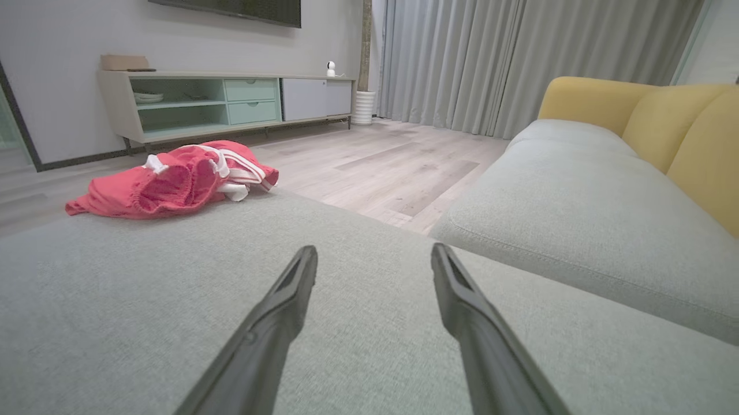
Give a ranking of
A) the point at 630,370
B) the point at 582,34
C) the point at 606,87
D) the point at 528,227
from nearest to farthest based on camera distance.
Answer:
the point at 630,370, the point at 528,227, the point at 606,87, the point at 582,34

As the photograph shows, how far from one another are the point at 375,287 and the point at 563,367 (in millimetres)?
162

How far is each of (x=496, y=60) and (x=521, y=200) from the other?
3312 millimetres

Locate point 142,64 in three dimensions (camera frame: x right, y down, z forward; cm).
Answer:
(-136.0, -99.7, 164.0)

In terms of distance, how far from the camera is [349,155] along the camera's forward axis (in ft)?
7.138

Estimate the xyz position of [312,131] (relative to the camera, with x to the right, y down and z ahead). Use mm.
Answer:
(-586, -1022, 2904)

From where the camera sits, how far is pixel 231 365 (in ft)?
0.200

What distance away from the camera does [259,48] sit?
2.338 metres

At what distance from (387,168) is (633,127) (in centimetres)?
162.7

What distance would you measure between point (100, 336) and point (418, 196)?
142.6cm

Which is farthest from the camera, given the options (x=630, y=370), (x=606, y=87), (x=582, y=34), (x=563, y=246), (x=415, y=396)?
(x=582, y=34)

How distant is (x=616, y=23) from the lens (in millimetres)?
2479

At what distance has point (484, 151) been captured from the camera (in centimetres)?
264.9

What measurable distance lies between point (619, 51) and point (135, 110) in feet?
12.835

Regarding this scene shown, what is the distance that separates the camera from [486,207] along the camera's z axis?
0.551m

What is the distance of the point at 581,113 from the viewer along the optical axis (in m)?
2.163

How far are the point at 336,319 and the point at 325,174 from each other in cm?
159.4

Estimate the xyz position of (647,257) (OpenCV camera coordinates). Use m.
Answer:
(0.425, 0.042, 0.419)

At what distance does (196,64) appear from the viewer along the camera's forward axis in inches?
78.32

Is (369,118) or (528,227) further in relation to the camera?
(369,118)

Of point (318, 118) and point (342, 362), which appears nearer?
point (342, 362)

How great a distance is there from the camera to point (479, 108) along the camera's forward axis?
3361 millimetres

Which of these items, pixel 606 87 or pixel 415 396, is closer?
pixel 415 396
